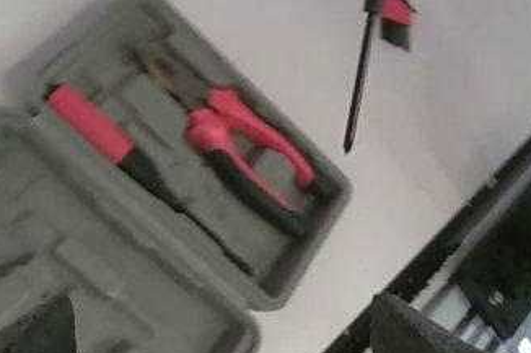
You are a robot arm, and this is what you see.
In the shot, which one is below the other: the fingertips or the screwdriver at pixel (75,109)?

The fingertips

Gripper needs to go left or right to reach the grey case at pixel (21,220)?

Left

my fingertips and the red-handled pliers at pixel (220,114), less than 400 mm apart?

Yes

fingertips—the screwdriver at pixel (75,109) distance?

242 mm

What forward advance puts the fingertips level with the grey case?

146 mm

